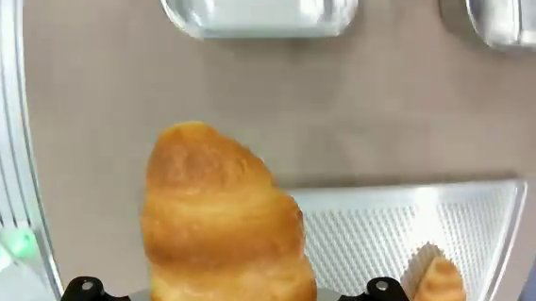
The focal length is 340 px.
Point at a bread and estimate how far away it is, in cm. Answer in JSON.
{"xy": [232, 285], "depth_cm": 7.7}
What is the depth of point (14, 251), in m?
0.450
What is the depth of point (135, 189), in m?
0.292
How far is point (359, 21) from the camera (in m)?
0.251
